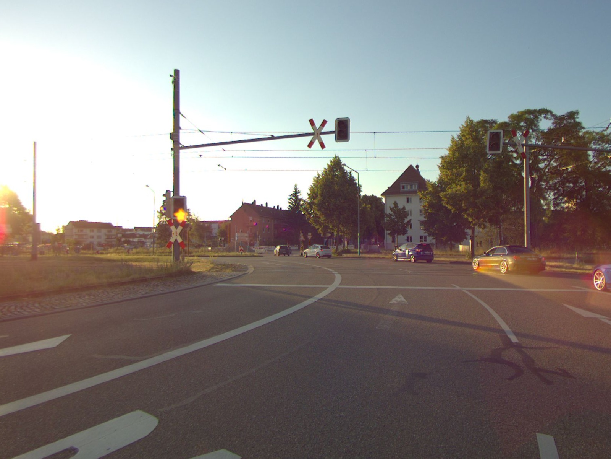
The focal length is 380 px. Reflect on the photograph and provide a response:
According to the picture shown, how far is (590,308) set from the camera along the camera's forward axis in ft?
26.2

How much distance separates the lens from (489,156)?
31147 millimetres

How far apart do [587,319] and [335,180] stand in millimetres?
40138

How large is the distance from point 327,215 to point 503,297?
41931 mm

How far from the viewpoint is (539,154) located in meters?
34.0

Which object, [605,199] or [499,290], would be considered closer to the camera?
[499,290]

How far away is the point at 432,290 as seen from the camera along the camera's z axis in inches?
422

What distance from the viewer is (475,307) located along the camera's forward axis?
8.10m

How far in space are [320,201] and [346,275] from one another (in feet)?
107

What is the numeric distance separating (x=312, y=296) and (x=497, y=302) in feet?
14.5

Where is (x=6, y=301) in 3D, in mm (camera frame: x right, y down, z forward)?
(-6145, 1422, 7930)

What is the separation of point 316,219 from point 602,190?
30684mm

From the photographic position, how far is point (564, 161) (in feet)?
115

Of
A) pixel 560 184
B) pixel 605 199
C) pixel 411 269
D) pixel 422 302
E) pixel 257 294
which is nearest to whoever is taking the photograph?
pixel 422 302

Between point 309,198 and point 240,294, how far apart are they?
1516 inches

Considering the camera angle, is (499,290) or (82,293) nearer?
(82,293)

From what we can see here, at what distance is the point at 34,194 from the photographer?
29.2 meters

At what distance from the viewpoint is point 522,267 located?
61.2 ft

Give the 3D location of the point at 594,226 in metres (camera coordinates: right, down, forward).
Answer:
(29.79, -0.28, 37.87)

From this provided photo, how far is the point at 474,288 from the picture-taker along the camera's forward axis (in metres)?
11.3

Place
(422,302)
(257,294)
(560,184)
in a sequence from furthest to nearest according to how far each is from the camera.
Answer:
(560,184) → (257,294) → (422,302)

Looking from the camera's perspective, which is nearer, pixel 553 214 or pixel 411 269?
pixel 411 269

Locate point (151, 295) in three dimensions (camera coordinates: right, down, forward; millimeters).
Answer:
(-3798, 1580, 9432)
